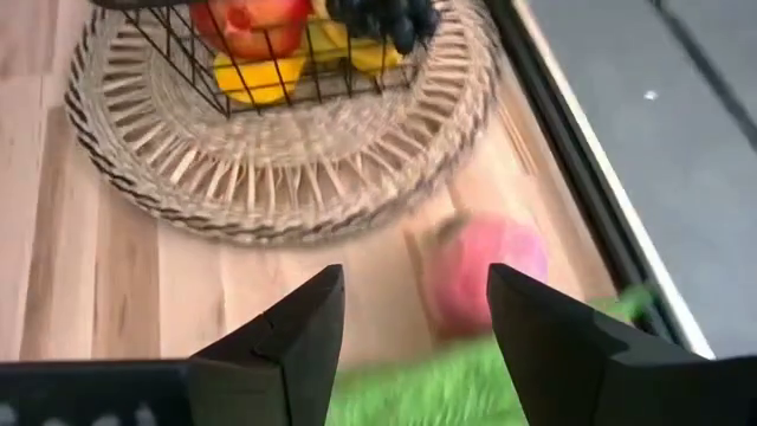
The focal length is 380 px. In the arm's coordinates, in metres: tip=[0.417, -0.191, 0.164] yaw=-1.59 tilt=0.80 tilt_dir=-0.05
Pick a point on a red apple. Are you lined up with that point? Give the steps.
Red apple: pixel (248, 18)
Where the gripper would land if it went straight down: (394, 343)
Offset right in the picture ≈ -0.089 m
Offset up in the picture ≈ 0.169 m
Picture right, in the arm's axes = (cos(yaw), sin(yaw)) = (cos(-1.59), sin(-1.59)) = (-0.019, -1.000)
Picture up, in the arm's axes = (-sin(yaw), cos(yaw)) = (1.000, -0.019)
Move = offset right · picture right + offset up · picture up = -0.089 · (-0.019, -1.000) + 0.169 · (1.000, -0.019) = (0.171, 0.086) m
Goal = tip + move = (0.417, -0.191) + (0.171, 0.086) = (0.588, -0.105) m
Length of the move = √(0.171² + 0.086²) = 0.191 m
Lined up (within 0.02 m)? 0.191 ≥ 0.02, so no
